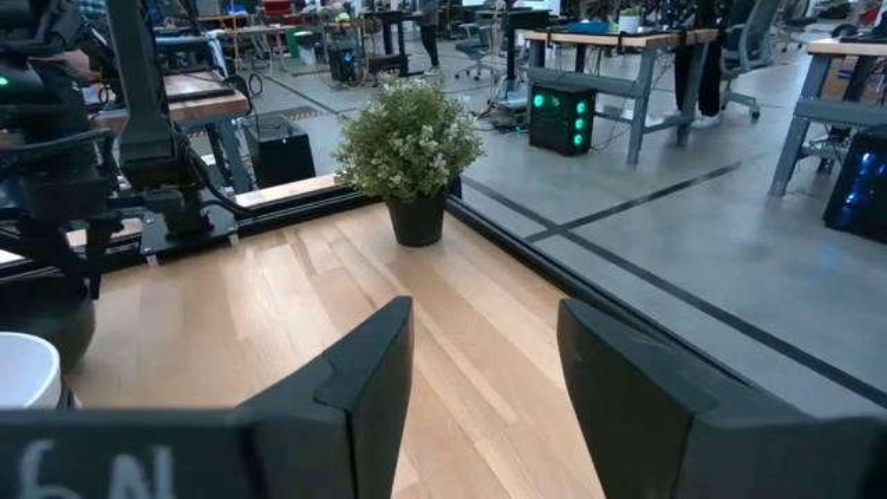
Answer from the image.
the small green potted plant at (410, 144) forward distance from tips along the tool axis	43.7 cm
